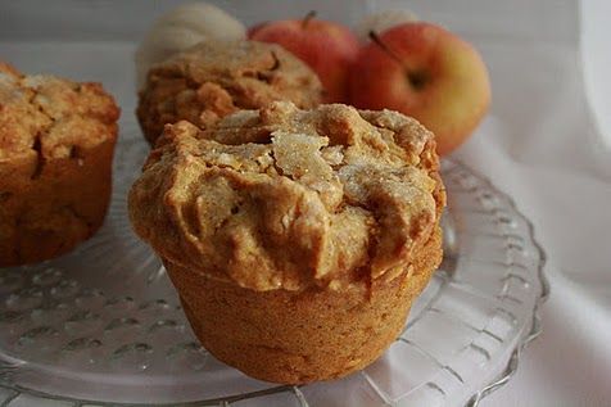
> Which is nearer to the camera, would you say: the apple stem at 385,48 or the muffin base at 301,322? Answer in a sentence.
Of the apple stem at 385,48 and the muffin base at 301,322, the shallower in depth is the muffin base.
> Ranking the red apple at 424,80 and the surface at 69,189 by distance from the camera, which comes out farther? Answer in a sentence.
Given the red apple at 424,80 and the surface at 69,189, the farther one from the lens is the red apple at 424,80.
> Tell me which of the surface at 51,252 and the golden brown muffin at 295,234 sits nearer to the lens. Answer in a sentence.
For the surface at 51,252 versus the golden brown muffin at 295,234, closer to the camera is the golden brown muffin at 295,234.
